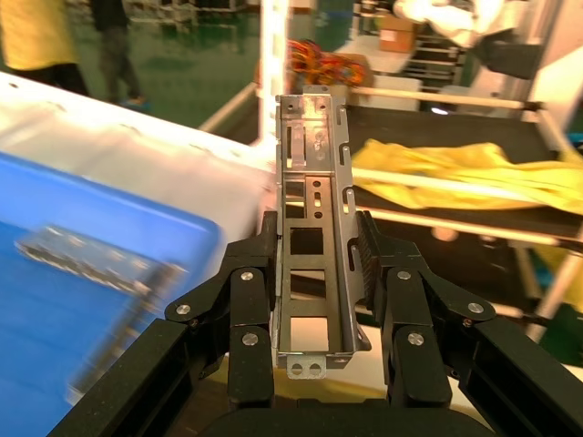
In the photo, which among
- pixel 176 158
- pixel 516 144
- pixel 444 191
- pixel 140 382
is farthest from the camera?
pixel 516 144

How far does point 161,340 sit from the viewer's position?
0.095m

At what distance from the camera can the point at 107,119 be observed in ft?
2.090

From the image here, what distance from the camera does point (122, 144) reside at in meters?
0.591

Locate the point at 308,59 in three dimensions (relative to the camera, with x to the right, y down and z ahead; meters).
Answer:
(0.075, -0.705, 1.763)

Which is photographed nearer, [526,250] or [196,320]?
[196,320]

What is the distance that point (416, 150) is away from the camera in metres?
1.420

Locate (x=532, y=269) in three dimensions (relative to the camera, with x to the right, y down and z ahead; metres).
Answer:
(0.910, 0.192, 1.480)

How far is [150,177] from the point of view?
0.537 m

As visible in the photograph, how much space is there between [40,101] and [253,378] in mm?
737

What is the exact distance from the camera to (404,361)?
0.087 m

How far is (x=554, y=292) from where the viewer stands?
1.182m

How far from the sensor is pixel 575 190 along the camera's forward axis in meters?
1.034

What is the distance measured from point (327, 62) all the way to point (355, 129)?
387 mm

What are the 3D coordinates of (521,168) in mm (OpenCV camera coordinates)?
(678, -146, 1158)

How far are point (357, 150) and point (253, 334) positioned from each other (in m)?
1.397

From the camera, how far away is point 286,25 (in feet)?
1.713

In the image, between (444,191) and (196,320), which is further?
(444,191)

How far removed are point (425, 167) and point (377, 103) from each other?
77.1 centimetres

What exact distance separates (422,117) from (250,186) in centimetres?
142.0

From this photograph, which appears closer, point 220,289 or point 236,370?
point 236,370

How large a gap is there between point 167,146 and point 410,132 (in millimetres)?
1237

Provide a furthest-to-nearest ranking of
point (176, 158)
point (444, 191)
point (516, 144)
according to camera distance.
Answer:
1. point (516, 144)
2. point (444, 191)
3. point (176, 158)
